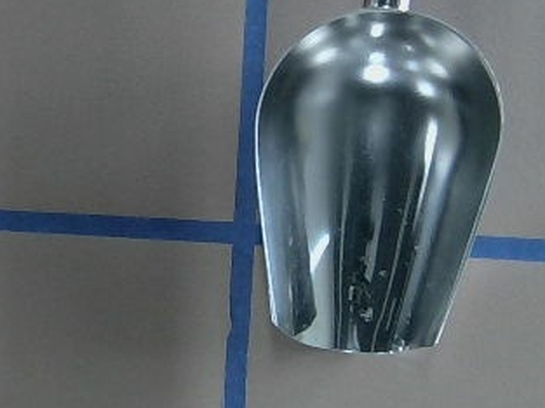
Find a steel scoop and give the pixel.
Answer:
(378, 175)

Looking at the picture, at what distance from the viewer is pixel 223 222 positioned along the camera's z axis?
0.371m

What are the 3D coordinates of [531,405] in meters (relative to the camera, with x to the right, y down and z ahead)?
(0.113, 0.088, 0.373)

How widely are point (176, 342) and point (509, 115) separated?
181mm

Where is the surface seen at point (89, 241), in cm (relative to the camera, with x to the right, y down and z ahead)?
(-8.5, 1.8, 37.0)

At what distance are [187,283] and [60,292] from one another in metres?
0.060

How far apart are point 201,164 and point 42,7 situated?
10.7 cm

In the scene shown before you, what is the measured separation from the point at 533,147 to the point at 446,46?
7.9 cm

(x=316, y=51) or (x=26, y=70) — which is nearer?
(x=316, y=51)

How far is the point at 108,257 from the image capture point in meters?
0.370

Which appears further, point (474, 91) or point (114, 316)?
point (114, 316)

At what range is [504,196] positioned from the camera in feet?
1.223

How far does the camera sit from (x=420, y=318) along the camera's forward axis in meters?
0.347

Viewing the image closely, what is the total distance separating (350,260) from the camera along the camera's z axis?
0.344m

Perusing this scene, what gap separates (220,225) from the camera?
0.371 metres

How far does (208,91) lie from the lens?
1.217 ft

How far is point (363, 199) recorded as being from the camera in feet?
1.107
